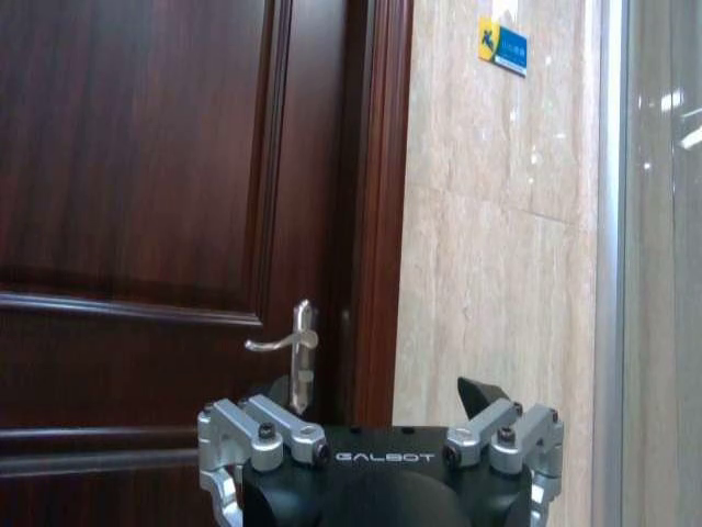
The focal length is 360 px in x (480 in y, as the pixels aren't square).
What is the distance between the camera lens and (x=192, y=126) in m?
0.573

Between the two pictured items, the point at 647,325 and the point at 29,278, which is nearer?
the point at 29,278

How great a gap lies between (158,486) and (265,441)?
520mm

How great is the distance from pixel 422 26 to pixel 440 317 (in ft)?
1.257

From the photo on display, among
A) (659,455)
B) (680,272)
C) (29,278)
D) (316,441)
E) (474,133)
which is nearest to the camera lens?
(316,441)

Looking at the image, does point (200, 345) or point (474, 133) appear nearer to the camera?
point (200, 345)

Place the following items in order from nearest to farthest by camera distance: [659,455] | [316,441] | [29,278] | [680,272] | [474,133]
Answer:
1. [316,441]
2. [29,278]
3. [474,133]
4. [659,455]
5. [680,272]

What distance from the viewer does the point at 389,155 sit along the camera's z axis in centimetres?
57.2

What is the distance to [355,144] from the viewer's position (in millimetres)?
601

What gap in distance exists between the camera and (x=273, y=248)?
0.609 metres

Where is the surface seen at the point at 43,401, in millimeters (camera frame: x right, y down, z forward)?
(-428, 142, 483)

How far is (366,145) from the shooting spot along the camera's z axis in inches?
22.69

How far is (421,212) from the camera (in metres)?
0.607

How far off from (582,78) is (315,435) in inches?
35.47

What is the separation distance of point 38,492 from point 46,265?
23.0cm

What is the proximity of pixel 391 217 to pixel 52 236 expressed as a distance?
0.488 metres

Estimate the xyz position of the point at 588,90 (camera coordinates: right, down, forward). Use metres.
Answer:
(0.511, -0.285, 0.786)

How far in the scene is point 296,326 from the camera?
0.608 metres

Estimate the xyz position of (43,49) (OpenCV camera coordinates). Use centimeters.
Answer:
(-44.4, -22.5, 50.5)

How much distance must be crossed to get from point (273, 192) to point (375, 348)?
0.869 ft

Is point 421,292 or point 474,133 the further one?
point 474,133

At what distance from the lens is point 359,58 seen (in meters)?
0.624

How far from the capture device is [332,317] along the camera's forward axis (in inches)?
24.11
